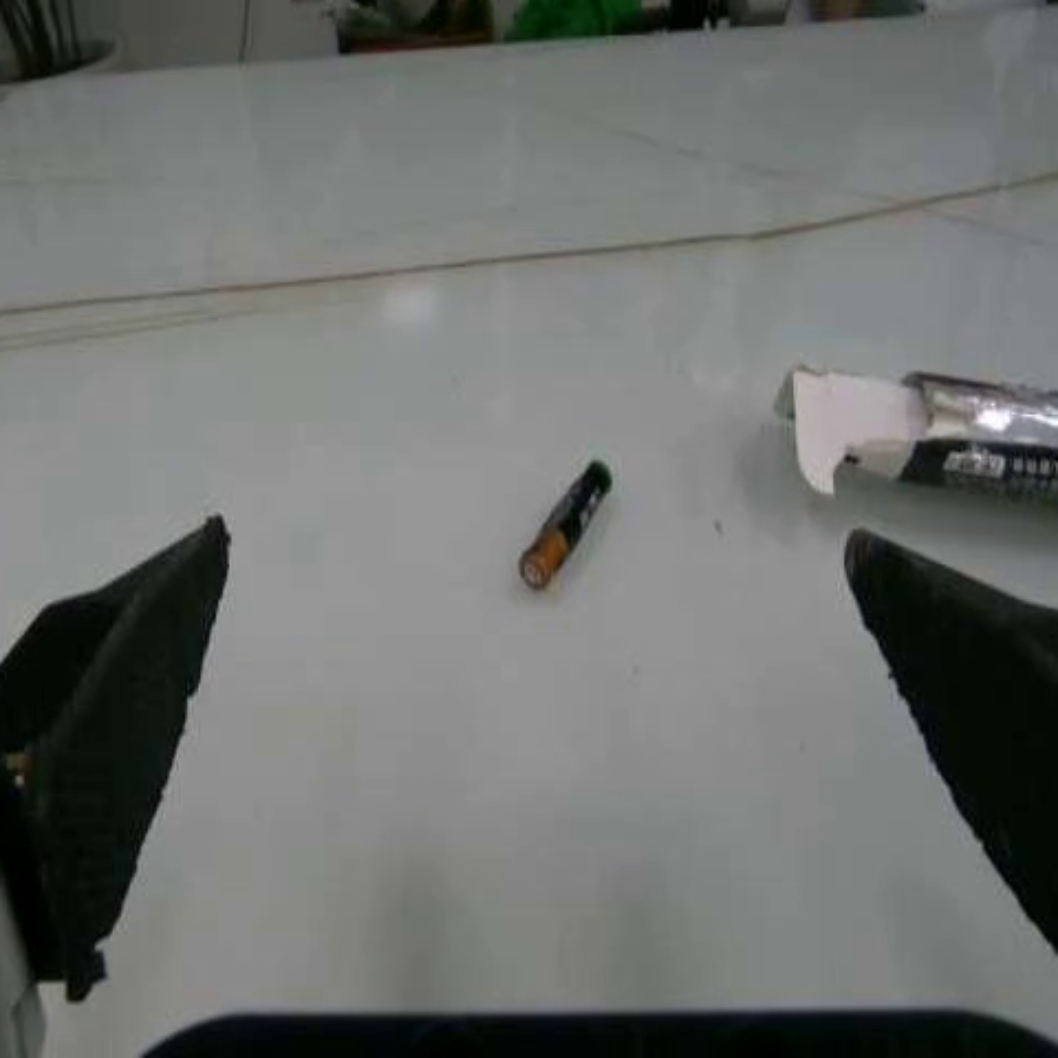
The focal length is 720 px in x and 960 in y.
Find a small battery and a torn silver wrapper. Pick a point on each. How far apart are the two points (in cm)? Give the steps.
Small battery: pixel (567, 525), depth ≈ 19.6 cm
Torn silver wrapper: pixel (992, 448), depth ≈ 18.8 cm
Offset in the image plane ≈ 11.3 cm
Depth offset = 19.6 - 18.8 = 0.8 cm
Total distance = sqrt(offset in the image plane^2 + depth offset^2) = sqrt(11.3^2 + 0.8^2) = 11.3 cm
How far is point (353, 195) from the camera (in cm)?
38.9
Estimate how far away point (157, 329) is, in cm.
31.0
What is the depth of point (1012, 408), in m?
0.192
